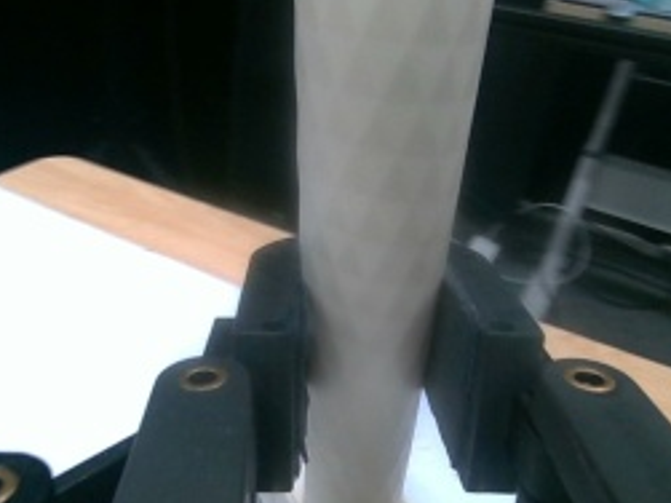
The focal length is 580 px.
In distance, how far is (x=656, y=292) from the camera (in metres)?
1.623

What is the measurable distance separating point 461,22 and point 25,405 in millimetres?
257

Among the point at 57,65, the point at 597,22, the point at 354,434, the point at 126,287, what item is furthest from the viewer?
the point at 57,65

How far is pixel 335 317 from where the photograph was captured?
0.294 ft

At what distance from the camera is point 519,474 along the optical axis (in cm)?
8.0

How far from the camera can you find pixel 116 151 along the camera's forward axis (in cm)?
133.4

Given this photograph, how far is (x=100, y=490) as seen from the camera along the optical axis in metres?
0.067

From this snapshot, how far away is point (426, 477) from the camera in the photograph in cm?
24.3

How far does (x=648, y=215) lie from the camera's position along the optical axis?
1.437 metres

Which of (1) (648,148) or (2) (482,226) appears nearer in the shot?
(1) (648,148)

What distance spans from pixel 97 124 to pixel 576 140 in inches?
44.16

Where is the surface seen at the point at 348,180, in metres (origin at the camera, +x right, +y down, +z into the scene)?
(0.002, -0.009, 0.077)

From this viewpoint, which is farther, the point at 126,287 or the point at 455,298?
the point at 126,287

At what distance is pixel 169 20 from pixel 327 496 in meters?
1.286

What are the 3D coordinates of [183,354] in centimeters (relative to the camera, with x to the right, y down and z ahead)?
(-7.7, 5.2, 28.9)

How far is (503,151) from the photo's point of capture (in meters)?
1.590

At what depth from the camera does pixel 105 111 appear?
127.9 centimetres

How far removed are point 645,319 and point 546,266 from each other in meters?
0.297

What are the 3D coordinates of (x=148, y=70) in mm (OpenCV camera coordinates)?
(-410, -394, 1270)

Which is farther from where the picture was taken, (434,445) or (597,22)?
(597,22)

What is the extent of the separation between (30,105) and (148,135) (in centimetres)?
27.7

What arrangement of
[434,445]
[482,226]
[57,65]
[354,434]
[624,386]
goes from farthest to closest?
[482,226], [57,65], [434,445], [354,434], [624,386]

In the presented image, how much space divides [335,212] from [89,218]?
1.253 feet
